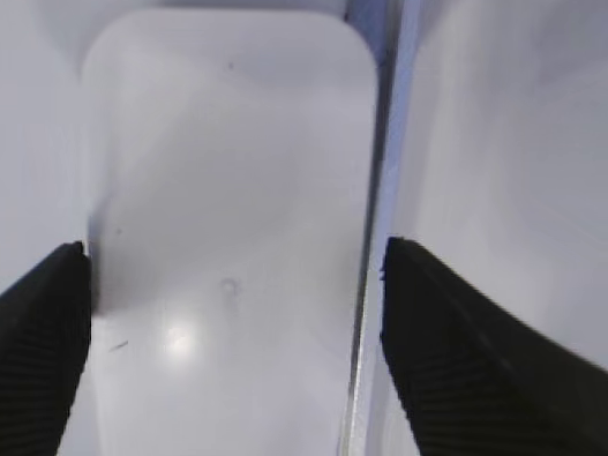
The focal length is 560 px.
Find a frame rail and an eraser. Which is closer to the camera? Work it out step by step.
Frame rail: pixel (388, 134), depth ≈ 16.3 cm
Eraser: pixel (227, 134), depth ≈ 12.2 cm
Depths: 12.2 < 16.3
Closer to the camera: eraser
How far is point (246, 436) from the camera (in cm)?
14.7
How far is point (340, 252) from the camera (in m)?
0.132
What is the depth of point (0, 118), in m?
0.152
